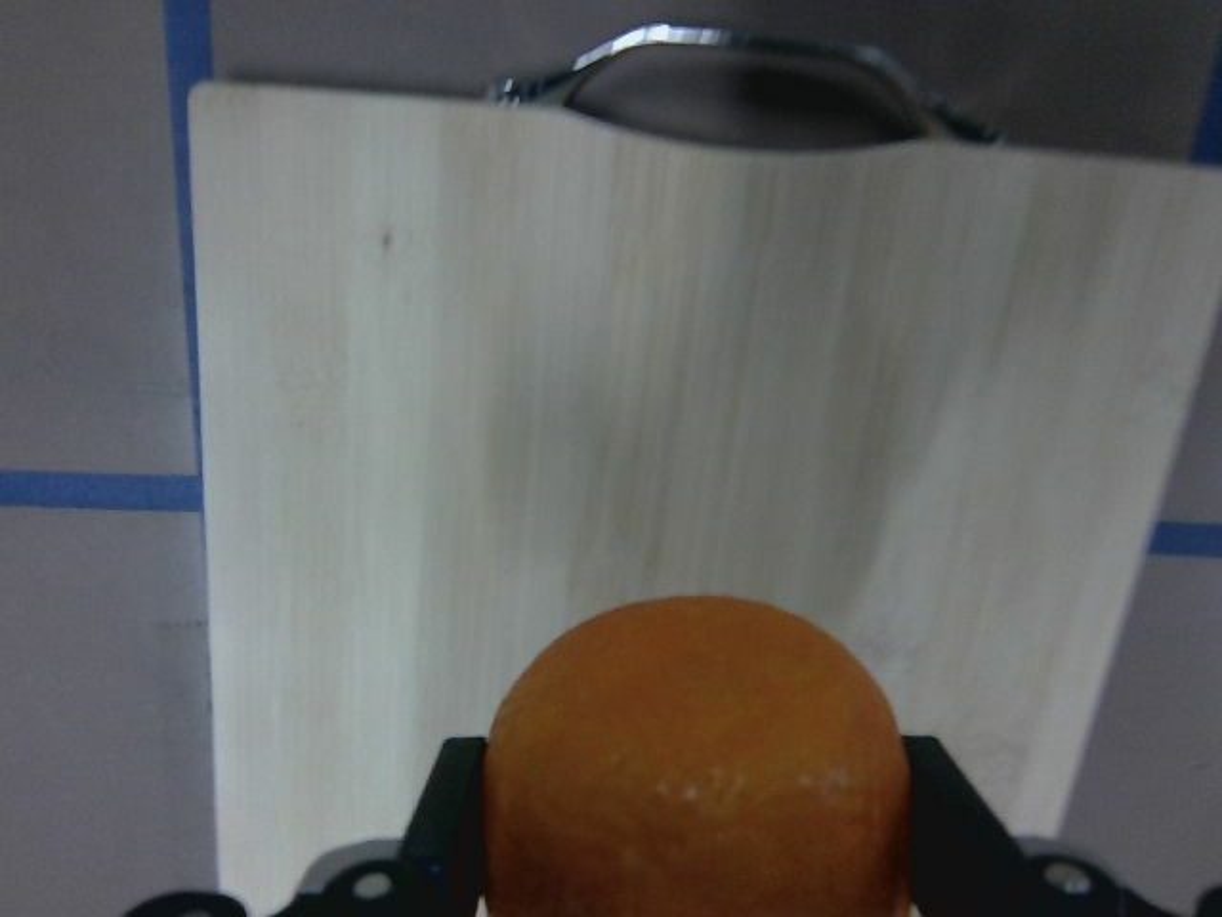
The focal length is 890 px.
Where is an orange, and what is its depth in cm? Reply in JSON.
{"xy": [697, 755], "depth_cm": 12.0}
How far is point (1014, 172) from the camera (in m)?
0.205
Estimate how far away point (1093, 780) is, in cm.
26.5
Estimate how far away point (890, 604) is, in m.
0.237
